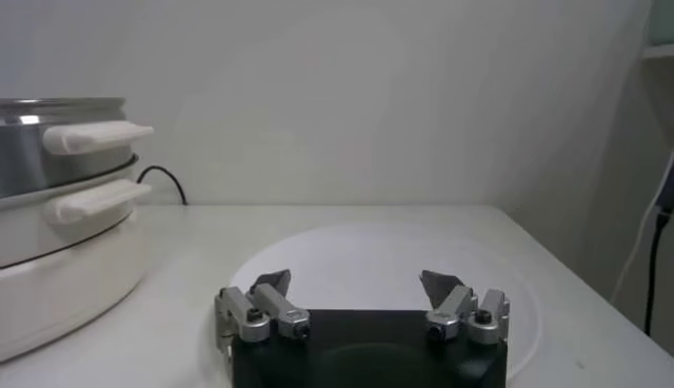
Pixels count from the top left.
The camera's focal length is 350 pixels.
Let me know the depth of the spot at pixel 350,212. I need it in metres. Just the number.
0.667
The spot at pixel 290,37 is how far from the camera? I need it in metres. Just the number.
0.615
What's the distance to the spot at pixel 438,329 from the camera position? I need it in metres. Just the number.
0.145
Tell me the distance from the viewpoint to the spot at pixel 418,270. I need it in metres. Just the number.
0.431
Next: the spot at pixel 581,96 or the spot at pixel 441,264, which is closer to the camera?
spot at pixel 441,264
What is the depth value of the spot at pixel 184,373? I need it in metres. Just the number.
0.288
